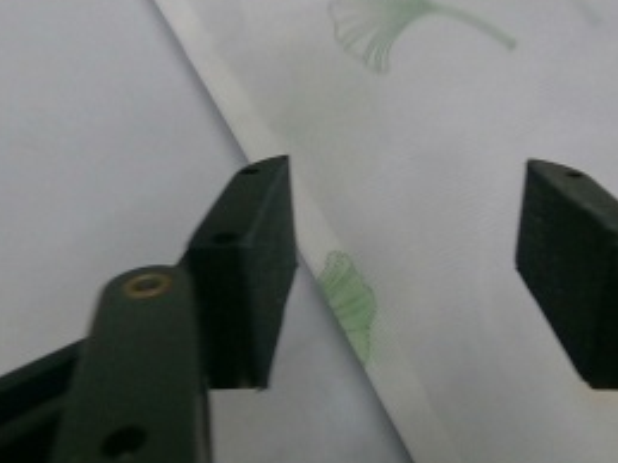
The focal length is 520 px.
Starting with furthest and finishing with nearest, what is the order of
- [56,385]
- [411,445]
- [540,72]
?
[540,72]
[411,445]
[56,385]

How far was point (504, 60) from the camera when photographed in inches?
6.56

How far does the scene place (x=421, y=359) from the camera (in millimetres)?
144

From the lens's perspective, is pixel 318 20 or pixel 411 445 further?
pixel 318 20

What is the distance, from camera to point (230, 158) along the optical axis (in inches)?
6.36

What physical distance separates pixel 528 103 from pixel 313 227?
3.23 inches

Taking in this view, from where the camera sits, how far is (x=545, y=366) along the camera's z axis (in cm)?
14.0

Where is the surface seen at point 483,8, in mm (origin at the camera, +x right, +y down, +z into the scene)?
(61, -78, 172)

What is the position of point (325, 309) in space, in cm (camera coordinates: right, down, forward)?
(0.5, 2.2, 14.9)

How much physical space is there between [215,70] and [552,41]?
114mm

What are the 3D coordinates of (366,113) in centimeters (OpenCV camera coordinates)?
(1.9, -3.8, 16.6)

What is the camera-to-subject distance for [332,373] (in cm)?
14.4

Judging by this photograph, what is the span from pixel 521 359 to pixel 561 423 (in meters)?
0.020

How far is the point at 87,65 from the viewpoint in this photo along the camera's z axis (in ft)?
0.565

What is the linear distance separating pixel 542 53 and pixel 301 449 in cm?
14.6

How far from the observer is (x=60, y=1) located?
18.0 cm

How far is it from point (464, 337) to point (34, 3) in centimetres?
17.4

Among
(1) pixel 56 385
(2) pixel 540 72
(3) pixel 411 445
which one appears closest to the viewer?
(1) pixel 56 385

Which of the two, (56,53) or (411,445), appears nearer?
(411,445)

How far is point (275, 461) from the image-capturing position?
5.42 inches

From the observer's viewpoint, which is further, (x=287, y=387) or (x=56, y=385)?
(x=287, y=387)

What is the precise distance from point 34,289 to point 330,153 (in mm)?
92

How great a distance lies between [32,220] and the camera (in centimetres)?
15.8
